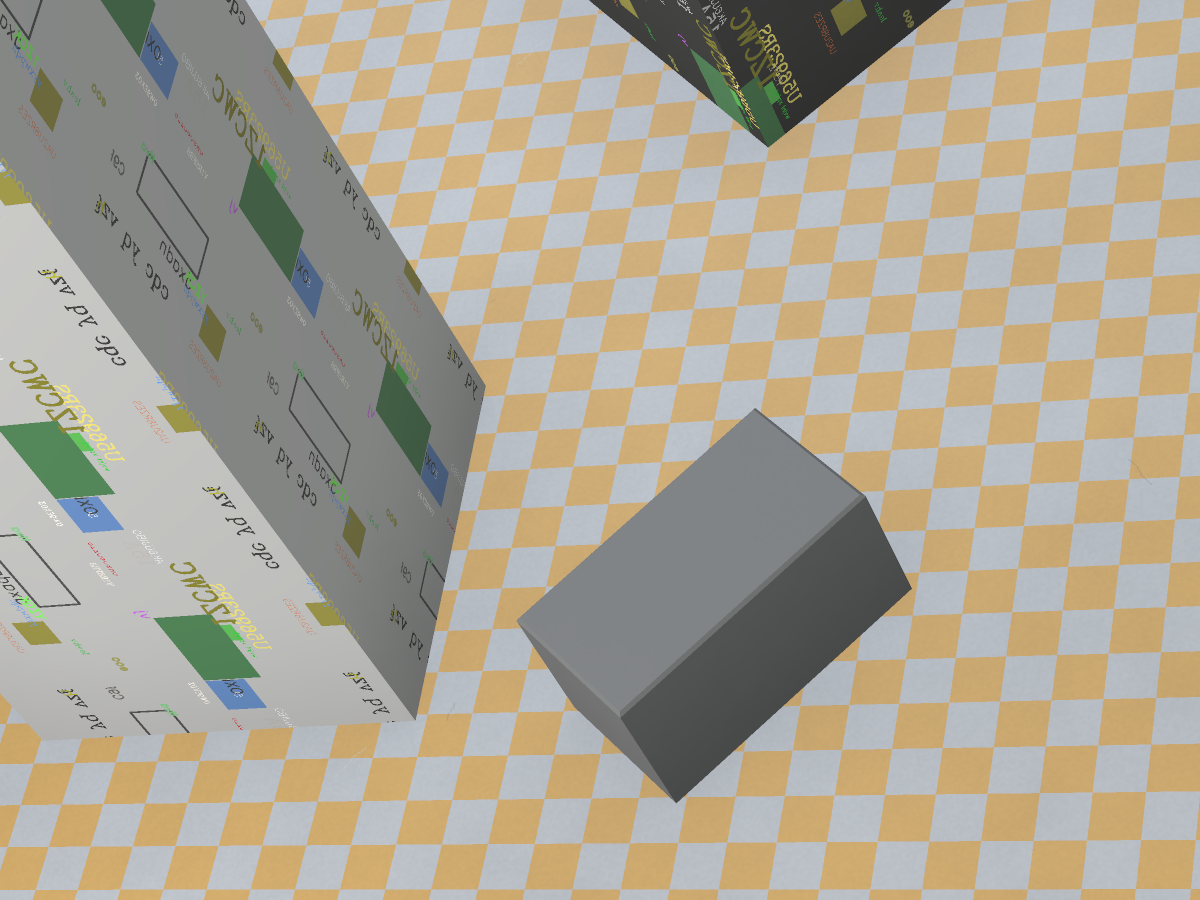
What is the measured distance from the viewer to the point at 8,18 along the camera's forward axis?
1.528 feet

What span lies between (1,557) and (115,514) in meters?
0.027

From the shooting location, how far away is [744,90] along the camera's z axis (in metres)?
0.610

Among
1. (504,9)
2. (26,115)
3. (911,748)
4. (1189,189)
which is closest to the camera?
(26,115)

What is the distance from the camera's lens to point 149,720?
23.08 inches

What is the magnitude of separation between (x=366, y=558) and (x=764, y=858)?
0.275 ft

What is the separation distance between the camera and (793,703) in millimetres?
548

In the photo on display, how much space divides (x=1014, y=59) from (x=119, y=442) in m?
0.192

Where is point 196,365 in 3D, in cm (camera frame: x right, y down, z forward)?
(-6.1, -1.3, 50.9)

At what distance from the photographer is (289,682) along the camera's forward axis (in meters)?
0.568

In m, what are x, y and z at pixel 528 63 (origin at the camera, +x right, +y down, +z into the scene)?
(-0.014, -0.075, 0.658)

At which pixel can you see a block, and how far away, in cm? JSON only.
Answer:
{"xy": [717, 603], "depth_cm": 52.9}

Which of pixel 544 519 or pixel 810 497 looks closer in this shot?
pixel 810 497

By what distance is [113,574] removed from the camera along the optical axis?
547mm

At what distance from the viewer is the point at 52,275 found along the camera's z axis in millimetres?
481

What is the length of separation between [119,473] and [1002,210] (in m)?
0.169

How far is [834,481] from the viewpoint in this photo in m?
0.536

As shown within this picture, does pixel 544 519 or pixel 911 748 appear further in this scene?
pixel 544 519
